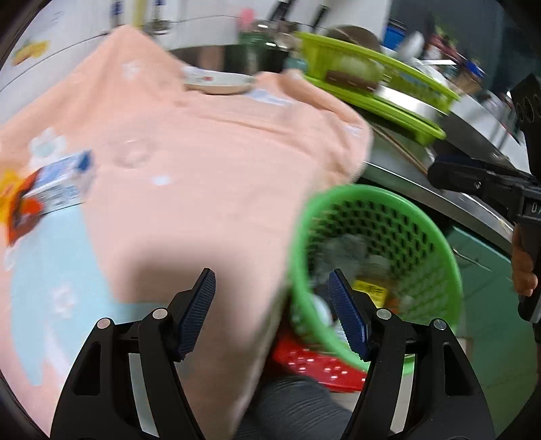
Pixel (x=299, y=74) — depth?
about 40.7 centimetres
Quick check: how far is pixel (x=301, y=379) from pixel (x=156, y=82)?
about 60.9 centimetres
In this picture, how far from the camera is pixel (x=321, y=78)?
about 39.7 centimetres
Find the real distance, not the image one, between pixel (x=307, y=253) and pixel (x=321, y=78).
about 39.4 centimetres
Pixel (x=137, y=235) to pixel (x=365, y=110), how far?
about 59.2 centimetres
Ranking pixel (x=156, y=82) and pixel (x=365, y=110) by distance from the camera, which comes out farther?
pixel (x=365, y=110)
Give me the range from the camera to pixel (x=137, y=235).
about 16.3 centimetres
